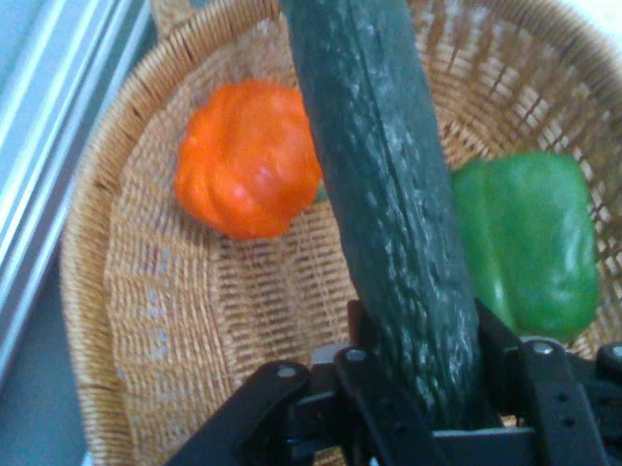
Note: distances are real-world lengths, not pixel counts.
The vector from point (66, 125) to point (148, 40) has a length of 2.9 in.
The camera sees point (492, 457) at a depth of 4.2 in.
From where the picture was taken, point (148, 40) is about 15.2 in away.
